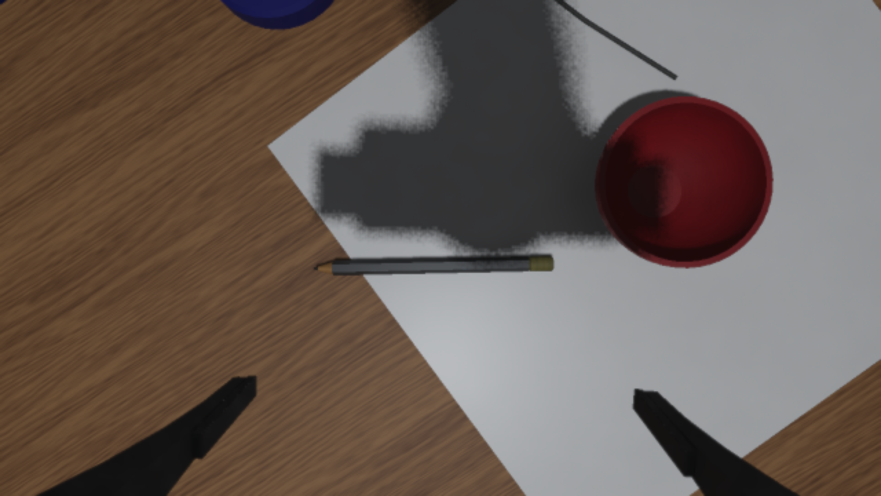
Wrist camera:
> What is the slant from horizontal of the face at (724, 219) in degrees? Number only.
63
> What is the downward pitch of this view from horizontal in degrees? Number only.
88
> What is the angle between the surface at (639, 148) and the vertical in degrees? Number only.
43
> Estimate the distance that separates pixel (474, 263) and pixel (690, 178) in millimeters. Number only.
140
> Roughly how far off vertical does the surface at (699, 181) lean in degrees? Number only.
46
